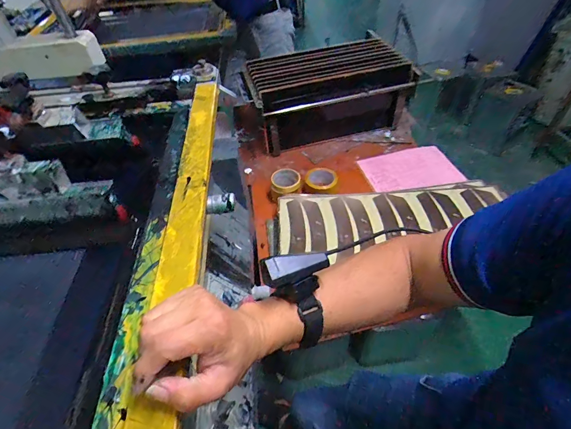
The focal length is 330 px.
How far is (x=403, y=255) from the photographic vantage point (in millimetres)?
388

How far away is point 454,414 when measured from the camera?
22.74 inches

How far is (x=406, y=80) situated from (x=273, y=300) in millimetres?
982

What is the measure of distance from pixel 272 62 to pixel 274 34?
1.581 feet

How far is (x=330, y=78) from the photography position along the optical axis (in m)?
1.032

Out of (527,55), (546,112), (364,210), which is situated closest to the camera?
(364,210)

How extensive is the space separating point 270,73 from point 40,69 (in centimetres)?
68.5

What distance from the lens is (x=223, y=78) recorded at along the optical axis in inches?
57.93

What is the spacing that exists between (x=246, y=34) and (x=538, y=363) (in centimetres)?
155.0

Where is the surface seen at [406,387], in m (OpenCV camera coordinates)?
(0.222, 0.319, 0.613)

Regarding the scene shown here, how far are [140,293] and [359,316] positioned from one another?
245 mm

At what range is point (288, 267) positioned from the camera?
0.346 meters

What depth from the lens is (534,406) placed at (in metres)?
0.525

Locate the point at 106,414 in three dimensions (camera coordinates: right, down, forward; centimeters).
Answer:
(-15.7, 17.5, 29.2)

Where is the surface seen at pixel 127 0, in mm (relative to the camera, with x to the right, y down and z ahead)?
(-854, -1154, 1791)

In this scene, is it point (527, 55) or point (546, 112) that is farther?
point (546, 112)

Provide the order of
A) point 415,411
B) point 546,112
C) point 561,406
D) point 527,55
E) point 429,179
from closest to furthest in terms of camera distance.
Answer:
point 561,406 < point 415,411 < point 429,179 < point 527,55 < point 546,112

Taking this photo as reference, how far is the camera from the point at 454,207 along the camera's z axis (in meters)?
0.891

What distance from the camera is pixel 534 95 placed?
173.7cm

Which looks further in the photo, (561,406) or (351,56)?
(351,56)

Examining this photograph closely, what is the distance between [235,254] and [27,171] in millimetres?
398

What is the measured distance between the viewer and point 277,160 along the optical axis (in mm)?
1185
